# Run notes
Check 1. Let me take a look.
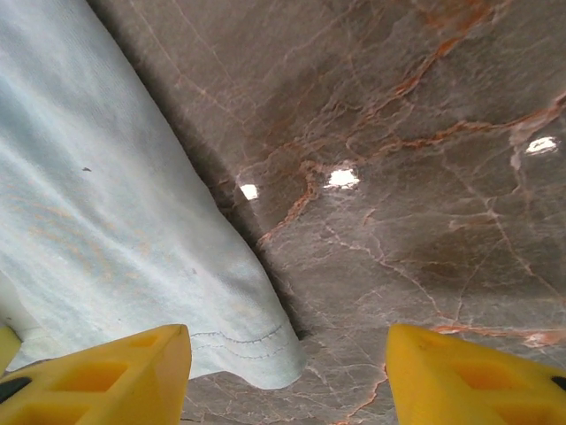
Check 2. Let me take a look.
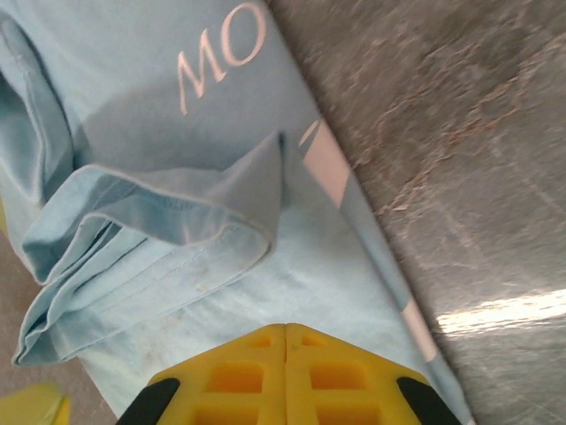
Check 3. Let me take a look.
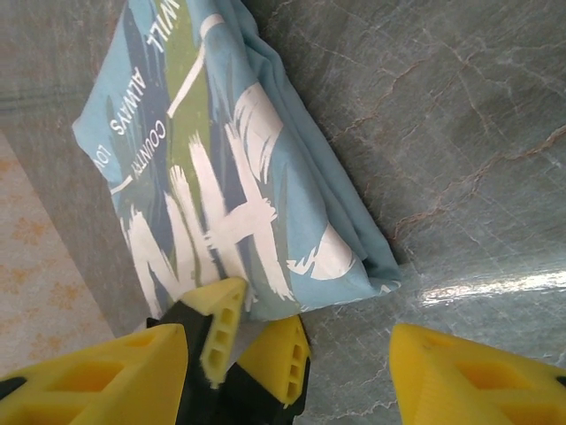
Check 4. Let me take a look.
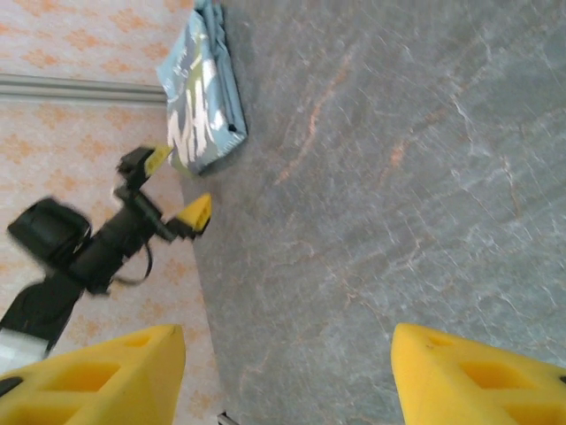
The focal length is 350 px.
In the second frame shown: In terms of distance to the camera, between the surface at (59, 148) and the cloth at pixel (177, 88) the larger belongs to the surface at (59, 148).
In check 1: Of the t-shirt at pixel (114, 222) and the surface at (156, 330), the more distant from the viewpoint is the t-shirt at pixel (114, 222).
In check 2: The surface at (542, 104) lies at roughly 0.087m from the camera.
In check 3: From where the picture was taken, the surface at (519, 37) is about 0.117m away.
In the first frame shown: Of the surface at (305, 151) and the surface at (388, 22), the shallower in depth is the surface at (388, 22).
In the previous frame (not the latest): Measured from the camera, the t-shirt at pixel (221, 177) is 0.197m away.
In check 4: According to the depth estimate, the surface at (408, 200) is 0.282m from the camera.
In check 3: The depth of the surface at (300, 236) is 0.168m.
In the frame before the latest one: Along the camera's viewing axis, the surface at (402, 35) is 0.140m out.
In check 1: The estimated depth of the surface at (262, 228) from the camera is 0.107m.
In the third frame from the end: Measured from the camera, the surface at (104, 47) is 0.125m away.
